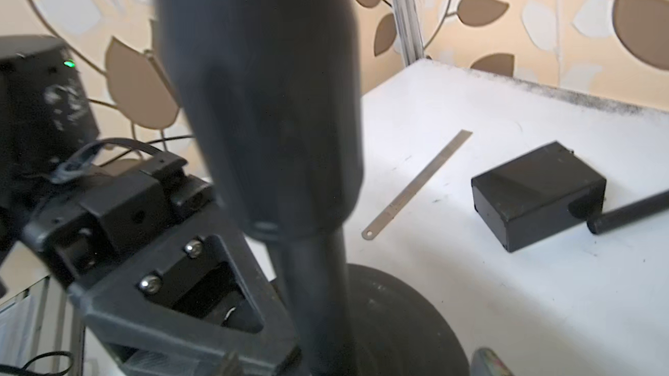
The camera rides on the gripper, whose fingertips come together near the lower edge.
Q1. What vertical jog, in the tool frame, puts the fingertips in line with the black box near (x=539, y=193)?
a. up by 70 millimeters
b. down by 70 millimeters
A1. b.

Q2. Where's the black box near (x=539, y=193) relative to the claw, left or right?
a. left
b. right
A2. b.

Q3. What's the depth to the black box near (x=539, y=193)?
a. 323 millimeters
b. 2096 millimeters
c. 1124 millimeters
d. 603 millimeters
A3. a.

